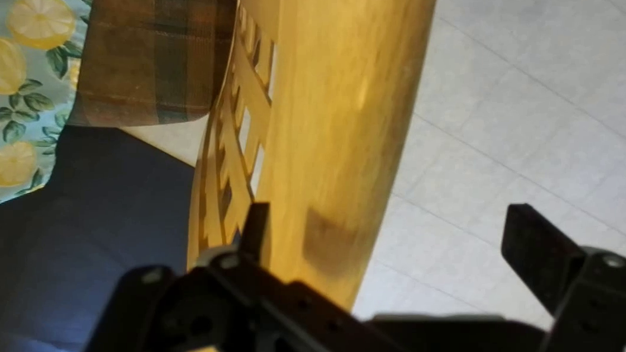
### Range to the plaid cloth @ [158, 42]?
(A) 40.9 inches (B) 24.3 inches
B

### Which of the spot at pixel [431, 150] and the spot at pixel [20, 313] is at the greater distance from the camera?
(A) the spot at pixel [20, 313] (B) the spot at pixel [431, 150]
A

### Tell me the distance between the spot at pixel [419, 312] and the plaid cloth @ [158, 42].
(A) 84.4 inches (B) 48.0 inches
B

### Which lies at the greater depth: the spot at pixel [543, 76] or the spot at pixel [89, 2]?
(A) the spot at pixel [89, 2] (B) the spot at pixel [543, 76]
B

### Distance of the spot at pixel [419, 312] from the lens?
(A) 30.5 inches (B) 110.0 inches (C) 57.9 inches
C

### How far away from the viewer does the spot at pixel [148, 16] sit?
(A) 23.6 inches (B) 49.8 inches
A

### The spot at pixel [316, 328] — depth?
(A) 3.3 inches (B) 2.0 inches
A

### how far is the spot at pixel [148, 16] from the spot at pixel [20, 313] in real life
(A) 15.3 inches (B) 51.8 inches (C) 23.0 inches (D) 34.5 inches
B

